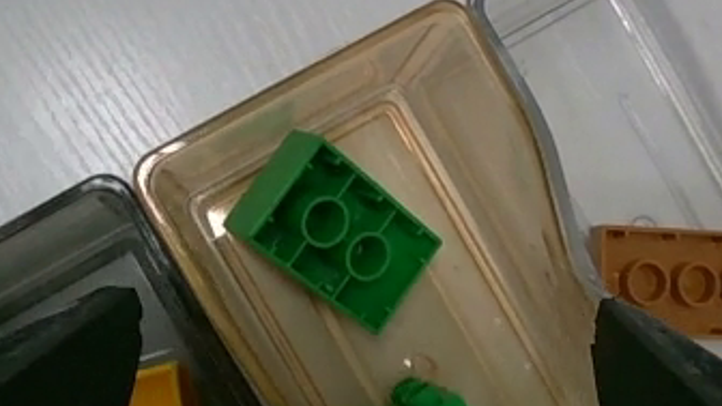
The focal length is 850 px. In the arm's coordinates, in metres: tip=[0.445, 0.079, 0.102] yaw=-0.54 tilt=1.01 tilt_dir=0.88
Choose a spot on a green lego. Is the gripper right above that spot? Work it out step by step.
Green lego: at (312, 209)
Where the gripper would land: (302, 315)
Gap right in the image ≈ 0.000 m
Gap up in the image ≈ 0.027 m
Image right, in the arm's axes = (cos(yaw), sin(yaw)) = (cos(-0.54), sin(-0.54)) = (0.858, -0.514)
Image up, in the arm's axes = (-sin(yaw), cos(yaw)) = (0.514, 0.858)
Move = gap right · image right + gap up · image up = 0.000 · (0.858, -0.514) + 0.027 · (0.514, 0.858) = (0.014, 0.023) m
Goal = tip + move = (0.445, 0.079) + (0.014, 0.023) = (0.459, 0.102) m
Distance to move = √(0.014² + 0.023²) = 0.027 m
Lined up (within 0.02 m)? 0.027 ≥ 0.02, so no
